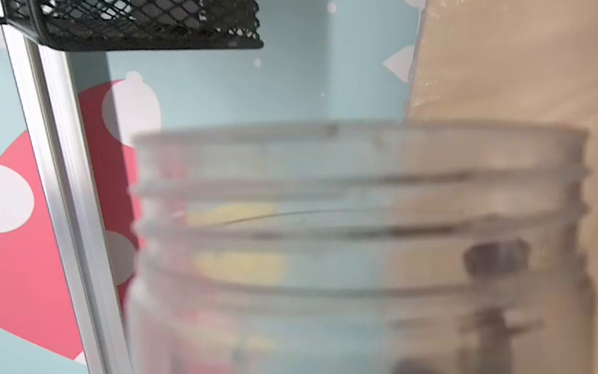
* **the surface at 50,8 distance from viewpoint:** 7.3 inches
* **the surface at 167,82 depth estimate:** 15.2 inches
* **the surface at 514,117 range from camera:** 8.6 inches
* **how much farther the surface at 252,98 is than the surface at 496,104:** 7.9 inches
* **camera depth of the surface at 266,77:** 16.2 inches
